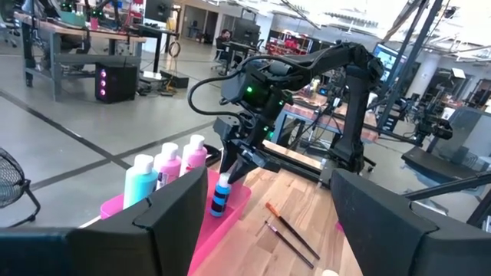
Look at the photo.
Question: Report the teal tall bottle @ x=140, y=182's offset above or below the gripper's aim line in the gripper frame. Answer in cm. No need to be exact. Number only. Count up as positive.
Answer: -14

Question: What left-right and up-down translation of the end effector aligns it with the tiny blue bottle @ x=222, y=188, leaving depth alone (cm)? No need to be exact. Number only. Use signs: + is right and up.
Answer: [-6, -22]

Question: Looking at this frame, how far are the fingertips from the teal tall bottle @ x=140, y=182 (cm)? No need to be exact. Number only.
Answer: 34

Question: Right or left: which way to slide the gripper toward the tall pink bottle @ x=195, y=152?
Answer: left

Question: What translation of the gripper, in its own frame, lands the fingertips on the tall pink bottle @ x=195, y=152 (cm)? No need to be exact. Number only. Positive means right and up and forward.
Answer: [-12, -14, 38]

